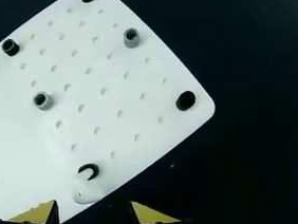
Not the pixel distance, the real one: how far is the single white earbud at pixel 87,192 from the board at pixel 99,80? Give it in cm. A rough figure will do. ~8 centimetres
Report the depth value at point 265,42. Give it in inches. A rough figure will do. ~7 inches
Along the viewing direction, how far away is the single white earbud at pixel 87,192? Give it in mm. ~140 millimetres
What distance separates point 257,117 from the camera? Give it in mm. ~167 millimetres
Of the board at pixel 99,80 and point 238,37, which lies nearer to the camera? the board at pixel 99,80
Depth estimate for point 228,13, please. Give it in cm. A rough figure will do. ~19 centimetres
